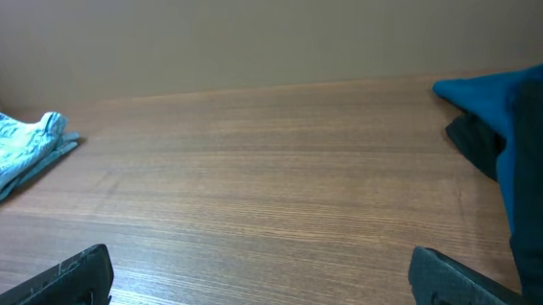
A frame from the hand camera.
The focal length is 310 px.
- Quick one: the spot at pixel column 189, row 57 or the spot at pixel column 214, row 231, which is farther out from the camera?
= spot at pixel column 189, row 57
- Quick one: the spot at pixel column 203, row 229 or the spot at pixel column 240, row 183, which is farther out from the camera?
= spot at pixel column 240, row 183
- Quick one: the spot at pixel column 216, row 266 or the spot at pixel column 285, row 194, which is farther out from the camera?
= spot at pixel column 285, row 194
